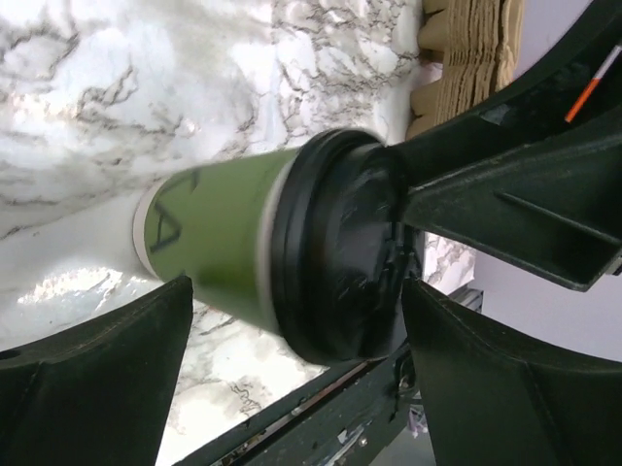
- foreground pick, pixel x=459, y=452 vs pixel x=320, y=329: pixel x=459, y=452
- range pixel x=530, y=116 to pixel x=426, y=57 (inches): 12
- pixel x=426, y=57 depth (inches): 17
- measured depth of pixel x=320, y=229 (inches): 5
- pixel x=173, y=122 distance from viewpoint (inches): 8
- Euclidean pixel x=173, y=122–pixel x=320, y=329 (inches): 5
